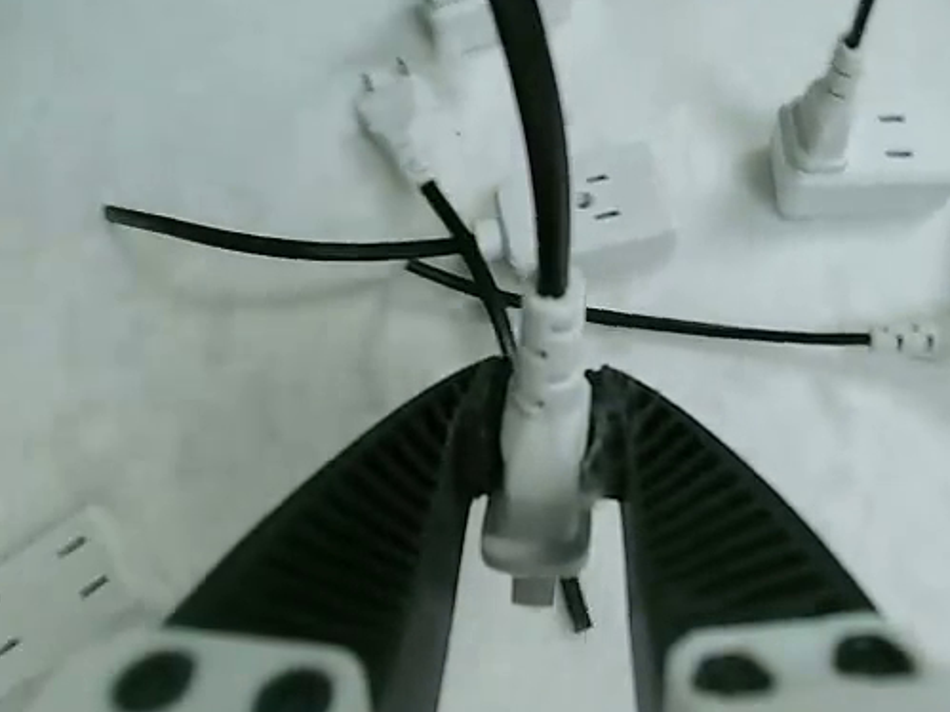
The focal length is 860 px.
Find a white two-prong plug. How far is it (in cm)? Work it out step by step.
Position in the image: (844, 158)
Opposite edges: (789, 105), (917, 216)
Size in pixels = √((917 - 789)² + (216 - 105)²) = 169 px
Actual size ≈ 4.9 cm
Distance = focal length × actual size / size in pixels = 860 × 4.9 / 169 = 24.9 cm
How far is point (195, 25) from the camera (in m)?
0.303
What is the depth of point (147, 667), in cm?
7.3
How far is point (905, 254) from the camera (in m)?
0.241
